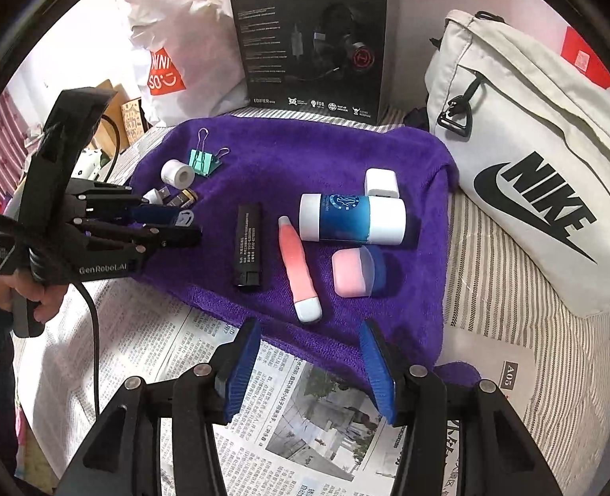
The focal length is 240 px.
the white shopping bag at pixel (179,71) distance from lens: 24 cm.
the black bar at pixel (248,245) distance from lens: 18 cm.
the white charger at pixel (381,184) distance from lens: 19 cm.
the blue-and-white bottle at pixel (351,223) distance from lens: 16 cm.
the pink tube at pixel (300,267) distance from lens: 17 cm.
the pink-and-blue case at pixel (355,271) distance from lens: 16 cm.
